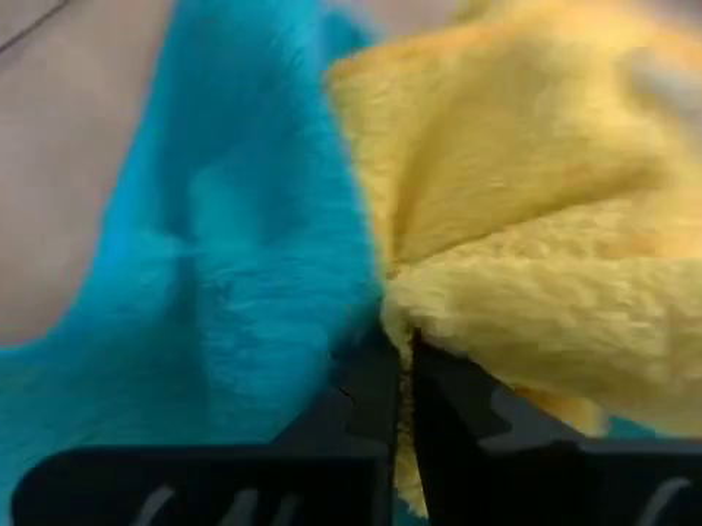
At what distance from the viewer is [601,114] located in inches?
4.50

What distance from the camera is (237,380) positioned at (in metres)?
0.108

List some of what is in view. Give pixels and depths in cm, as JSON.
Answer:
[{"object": "fuzzy yellow microfiber towel", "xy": [571, 249], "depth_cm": 10.3}]

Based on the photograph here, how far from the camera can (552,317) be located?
88 millimetres

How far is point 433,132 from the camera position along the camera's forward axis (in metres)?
0.118

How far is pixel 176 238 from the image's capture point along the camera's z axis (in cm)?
12.9

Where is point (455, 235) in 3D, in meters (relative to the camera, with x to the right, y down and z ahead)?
(0.024, -0.006, 0.110)

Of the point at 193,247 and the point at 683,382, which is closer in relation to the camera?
the point at 683,382

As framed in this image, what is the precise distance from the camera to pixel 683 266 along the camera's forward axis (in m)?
0.092

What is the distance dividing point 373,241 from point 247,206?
0.036 m

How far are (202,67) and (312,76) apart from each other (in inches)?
1.50

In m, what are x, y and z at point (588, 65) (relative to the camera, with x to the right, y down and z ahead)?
(0.061, -0.051, 0.119)

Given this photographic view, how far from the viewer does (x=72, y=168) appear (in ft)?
0.458

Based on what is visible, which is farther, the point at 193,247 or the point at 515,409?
the point at 193,247

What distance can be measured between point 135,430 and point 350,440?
8.8 cm

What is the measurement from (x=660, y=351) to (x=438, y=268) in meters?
0.044

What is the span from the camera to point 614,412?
9.4 centimetres

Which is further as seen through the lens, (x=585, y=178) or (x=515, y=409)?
(x=585, y=178)
